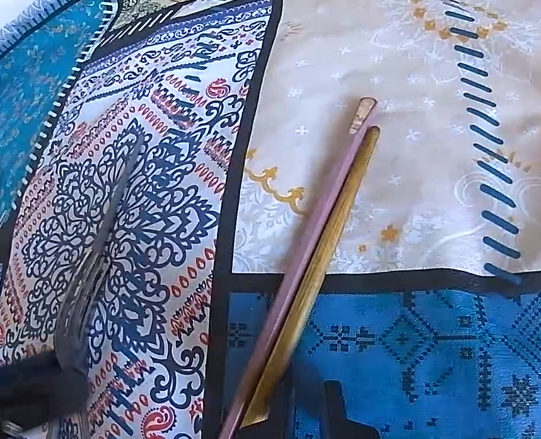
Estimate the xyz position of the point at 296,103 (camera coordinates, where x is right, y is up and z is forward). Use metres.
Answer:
(0.011, 0.054, 0.173)

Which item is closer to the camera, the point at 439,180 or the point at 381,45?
the point at 439,180

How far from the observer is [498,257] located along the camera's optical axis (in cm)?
11.5

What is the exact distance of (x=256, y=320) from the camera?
13.6cm

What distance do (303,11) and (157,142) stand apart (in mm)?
114

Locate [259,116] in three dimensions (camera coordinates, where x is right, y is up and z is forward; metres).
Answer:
(-0.006, 0.048, 0.176)

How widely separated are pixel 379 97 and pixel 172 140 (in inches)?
4.05

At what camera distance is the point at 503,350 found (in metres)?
0.101

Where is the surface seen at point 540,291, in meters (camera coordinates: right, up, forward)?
(0.088, -0.020, 0.104)

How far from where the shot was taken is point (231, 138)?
0.176 m

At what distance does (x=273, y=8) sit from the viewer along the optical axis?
0.222m

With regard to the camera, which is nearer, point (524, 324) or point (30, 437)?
point (524, 324)

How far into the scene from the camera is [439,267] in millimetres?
121

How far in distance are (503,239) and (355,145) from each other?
0.220 ft

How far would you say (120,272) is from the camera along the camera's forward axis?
0.549ft

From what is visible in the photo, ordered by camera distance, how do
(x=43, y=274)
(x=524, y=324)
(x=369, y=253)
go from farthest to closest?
1. (x=43, y=274)
2. (x=369, y=253)
3. (x=524, y=324)

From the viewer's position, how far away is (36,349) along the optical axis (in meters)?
0.173

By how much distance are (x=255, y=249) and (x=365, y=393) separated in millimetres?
66

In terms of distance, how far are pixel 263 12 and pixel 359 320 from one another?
0.650 feet

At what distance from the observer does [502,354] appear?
0.330ft

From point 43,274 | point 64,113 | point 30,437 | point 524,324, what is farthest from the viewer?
point 64,113

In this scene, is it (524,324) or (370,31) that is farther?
(370,31)

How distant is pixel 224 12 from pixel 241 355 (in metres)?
0.218
